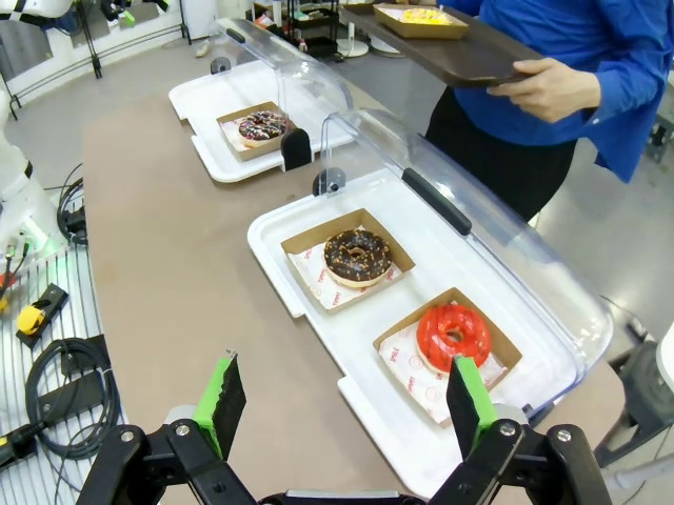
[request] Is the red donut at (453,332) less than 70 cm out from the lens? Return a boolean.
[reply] true
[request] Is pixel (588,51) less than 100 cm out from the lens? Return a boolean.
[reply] true
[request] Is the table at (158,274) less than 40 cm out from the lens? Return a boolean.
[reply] false
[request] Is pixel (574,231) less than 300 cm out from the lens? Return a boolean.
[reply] true
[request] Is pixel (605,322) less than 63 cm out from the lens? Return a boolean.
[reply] true
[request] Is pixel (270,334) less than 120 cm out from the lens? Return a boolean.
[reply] true
